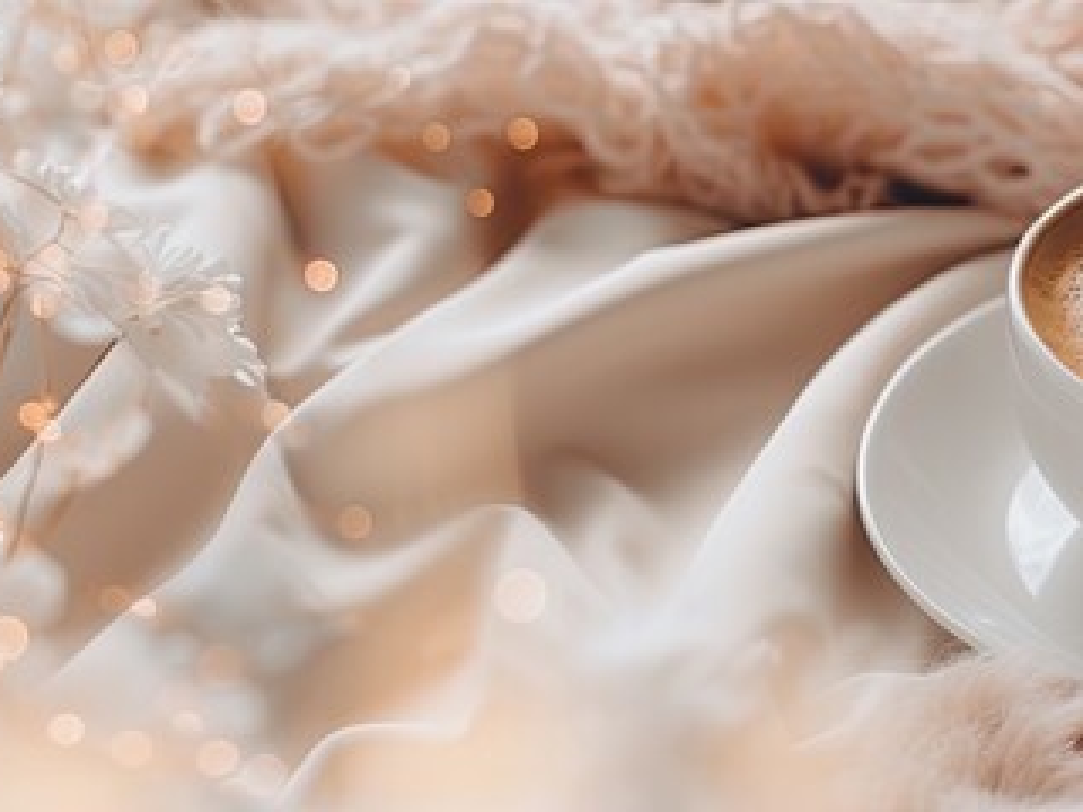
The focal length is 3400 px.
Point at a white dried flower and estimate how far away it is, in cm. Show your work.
Pixel: (167, 309)
Endpoints: (86, 252), (262, 384)
Span in the image = √((262 - 86)² + (384 - 252)²) = 220 px
Real span ≈ 3.7 cm
Depth = focal length · real span / span in the image = 3400 · 3.7 / 220 = 57.2 cm
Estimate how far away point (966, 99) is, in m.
0.71
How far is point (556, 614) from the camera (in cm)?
60.5
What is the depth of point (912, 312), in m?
0.69
